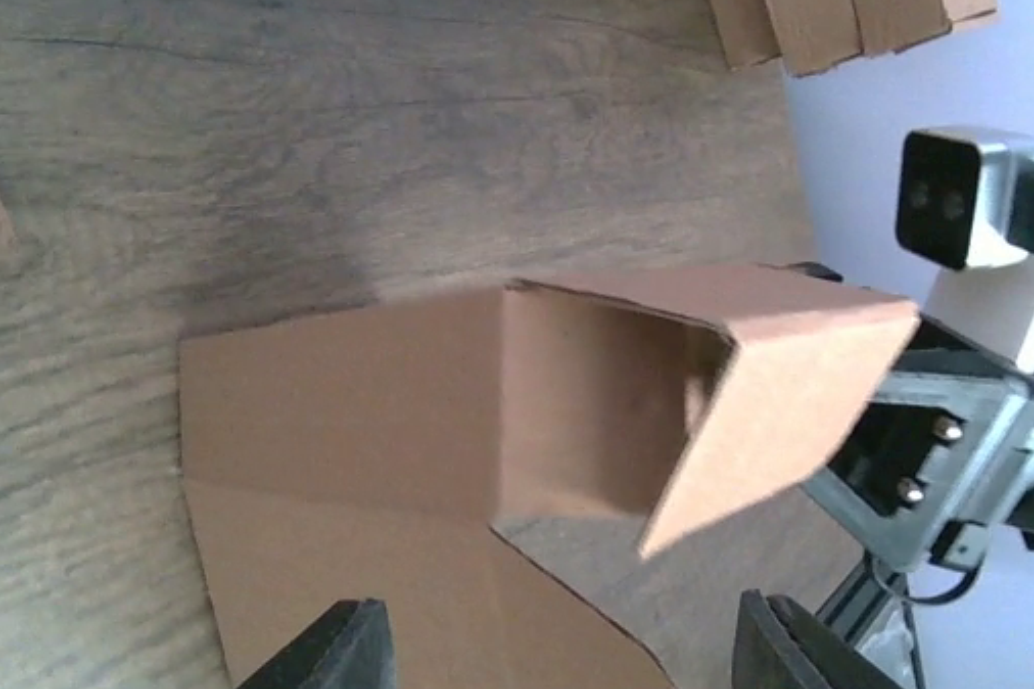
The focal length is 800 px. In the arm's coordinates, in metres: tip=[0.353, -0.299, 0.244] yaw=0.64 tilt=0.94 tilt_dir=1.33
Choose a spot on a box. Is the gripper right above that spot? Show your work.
Box: pixel (362, 440)
Going straight down, the gripper lands at: (40, 514)
Gap right in the picture ≈ 0.038 m
Gap up in the picture ≈ 0.024 m
Picture right, in the arm's axes = (cos(yaw), sin(yaw)) = (cos(0.64), sin(0.64)) = (0.802, 0.597)
Picture up, in the arm's axes = (-sin(yaw), cos(yaw)) = (-0.597, 0.802)
Move = gap right · picture right + gap up · picture up = 0.038 · (0.802, 0.597) + 0.024 · (-0.597, 0.802) = (0.016, 0.042) m
Goal = tip + move = (0.353, -0.299) + (0.016, 0.042) = (0.369, -0.257) m
Distance to move = √(0.016² + 0.042²) = 0.045 m
Lined up (within 0.02 m)? 0.045 ≥ 0.02, so no
